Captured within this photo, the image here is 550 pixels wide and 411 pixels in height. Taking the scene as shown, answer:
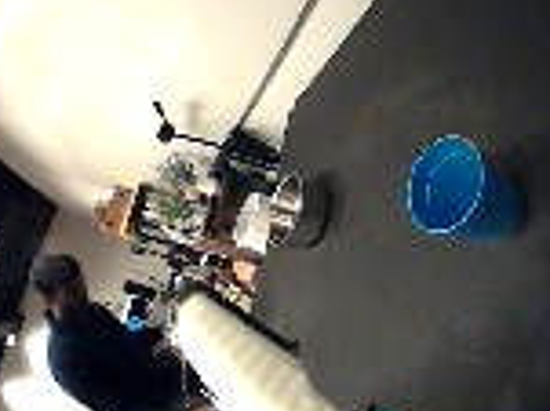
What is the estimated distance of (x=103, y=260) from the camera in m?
5.004

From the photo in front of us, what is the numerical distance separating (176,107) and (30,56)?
0.794 m

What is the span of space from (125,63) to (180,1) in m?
0.432

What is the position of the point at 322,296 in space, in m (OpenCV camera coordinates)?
(0.107, 0.194, 0.613)

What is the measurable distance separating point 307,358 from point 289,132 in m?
0.833

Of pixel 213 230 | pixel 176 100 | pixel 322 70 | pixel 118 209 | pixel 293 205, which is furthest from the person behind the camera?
pixel 118 209

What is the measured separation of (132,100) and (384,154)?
3.912ft

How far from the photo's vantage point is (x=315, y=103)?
0.948 meters

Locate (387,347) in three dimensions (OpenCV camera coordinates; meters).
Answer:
(0.177, 0.210, 0.399)

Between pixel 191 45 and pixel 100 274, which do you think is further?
pixel 100 274

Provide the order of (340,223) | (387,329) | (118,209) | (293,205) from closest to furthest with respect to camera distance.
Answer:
(387,329), (340,223), (293,205), (118,209)

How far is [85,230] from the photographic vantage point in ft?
16.132

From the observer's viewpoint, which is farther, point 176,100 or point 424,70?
point 176,100

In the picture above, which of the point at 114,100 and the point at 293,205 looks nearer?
the point at 293,205

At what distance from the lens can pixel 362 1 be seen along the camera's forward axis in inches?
26.65

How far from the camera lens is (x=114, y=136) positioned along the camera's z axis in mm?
1549

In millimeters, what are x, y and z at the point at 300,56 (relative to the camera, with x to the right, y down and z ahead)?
(113, -506, 905)

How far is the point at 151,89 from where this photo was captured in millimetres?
1108

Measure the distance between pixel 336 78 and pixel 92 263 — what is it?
5.842 meters

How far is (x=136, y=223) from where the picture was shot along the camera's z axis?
2433 mm

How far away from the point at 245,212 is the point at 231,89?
0.803 metres

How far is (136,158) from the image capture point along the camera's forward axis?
184.5 cm

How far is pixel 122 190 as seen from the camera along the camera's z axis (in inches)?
98.94
